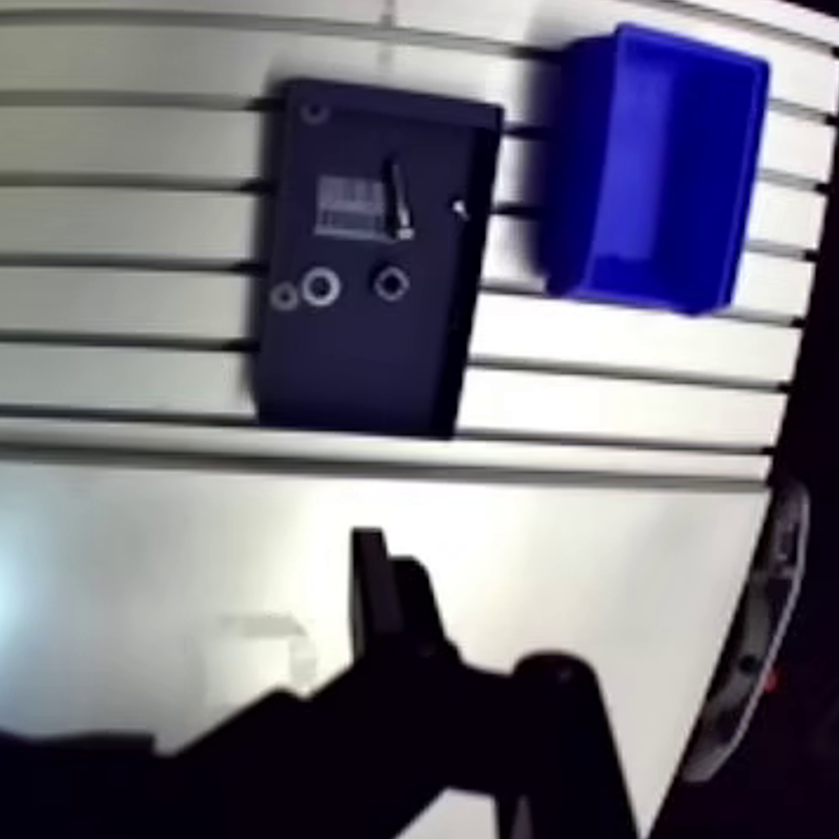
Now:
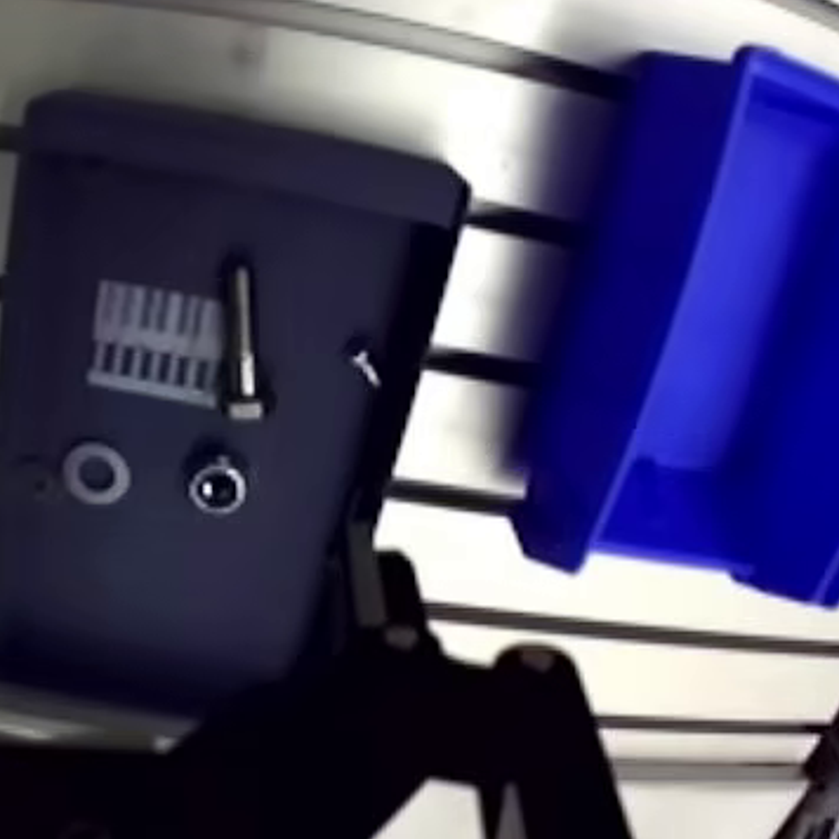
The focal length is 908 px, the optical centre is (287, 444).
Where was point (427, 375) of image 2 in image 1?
[492, 218]
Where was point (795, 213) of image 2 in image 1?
[670, 113]
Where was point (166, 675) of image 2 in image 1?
[360, 419]
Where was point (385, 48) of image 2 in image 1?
[451, 50]
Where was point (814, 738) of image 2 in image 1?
[768, 459]
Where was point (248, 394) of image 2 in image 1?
[405, 225]
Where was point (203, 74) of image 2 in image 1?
[365, 68]
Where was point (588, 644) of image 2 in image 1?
[603, 381]
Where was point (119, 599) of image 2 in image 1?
[331, 369]
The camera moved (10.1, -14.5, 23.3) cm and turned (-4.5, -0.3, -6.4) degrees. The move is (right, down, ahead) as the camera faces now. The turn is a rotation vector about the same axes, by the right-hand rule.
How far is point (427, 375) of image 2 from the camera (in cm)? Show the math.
Match in image 1: (492, 218)
Lens distortion: too large to triangulate
Depth by eye ≈ 29.7 cm
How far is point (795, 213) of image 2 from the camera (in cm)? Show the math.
Match in image 1: (670, 113)
Lens distortion: too large to triangulate
Depth by eye ≈ 26.8 cm
